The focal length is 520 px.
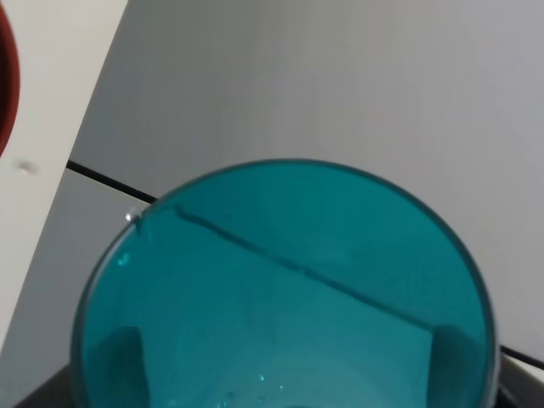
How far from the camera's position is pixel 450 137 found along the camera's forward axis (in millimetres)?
338

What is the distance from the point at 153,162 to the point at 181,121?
0.037 metres

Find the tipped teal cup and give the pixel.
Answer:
(285, 290)

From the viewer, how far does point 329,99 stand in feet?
1.198

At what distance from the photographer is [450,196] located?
1.100ft

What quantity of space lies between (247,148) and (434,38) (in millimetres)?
147

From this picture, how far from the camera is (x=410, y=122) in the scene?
347mm

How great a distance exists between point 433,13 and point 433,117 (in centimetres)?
7.0

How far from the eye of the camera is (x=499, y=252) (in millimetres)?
323

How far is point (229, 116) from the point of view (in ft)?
1.249

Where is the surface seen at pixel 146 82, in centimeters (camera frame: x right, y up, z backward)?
(-9.1, 8.8, -37.2)

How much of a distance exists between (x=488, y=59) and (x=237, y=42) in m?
0.171

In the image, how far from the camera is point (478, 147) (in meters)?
0.332

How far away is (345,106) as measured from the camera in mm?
361

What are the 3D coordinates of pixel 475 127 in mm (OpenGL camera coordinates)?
(129, 49, -333)
